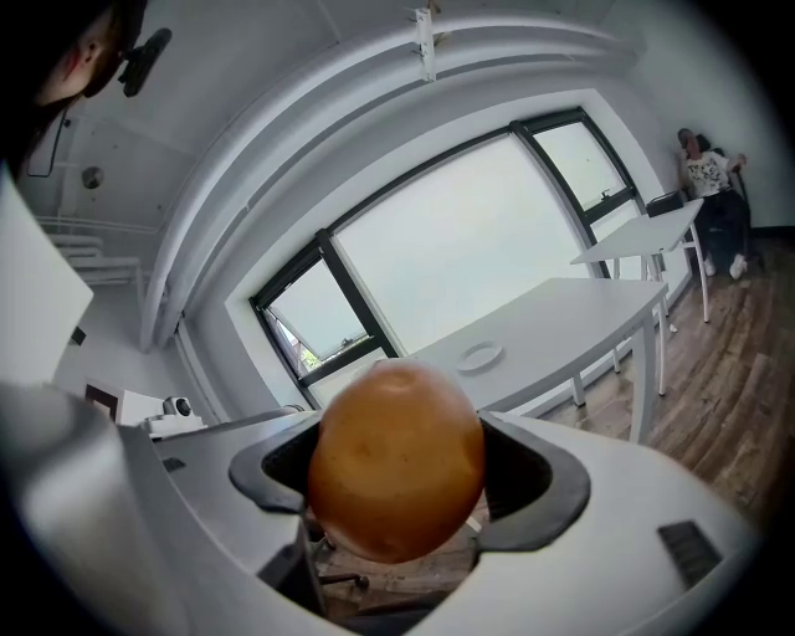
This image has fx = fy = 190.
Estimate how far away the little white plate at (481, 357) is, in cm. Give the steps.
Physical span ~ 14.7 cm
Edges: (457, 369), (501, 346)
Span in pixels = sqrt((501 - 457)**2 + (369 - 346)**2) = 50 px
Distance from the camera = focal length * physical span / span in pixels = 190 * 14.7 / 50 = 55.9 cm
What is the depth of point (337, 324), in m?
1.570
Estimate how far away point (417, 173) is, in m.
1.078
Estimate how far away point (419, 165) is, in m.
1.063
